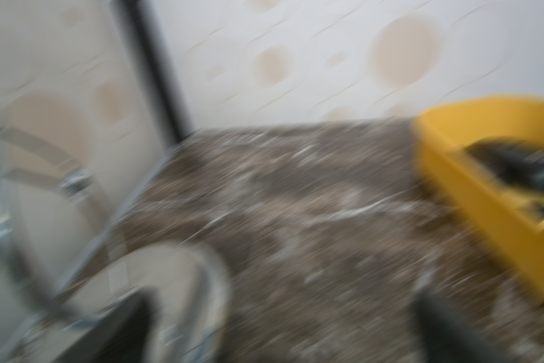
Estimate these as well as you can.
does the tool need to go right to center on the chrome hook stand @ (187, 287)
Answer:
No
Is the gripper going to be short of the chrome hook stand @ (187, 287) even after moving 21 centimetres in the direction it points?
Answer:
No
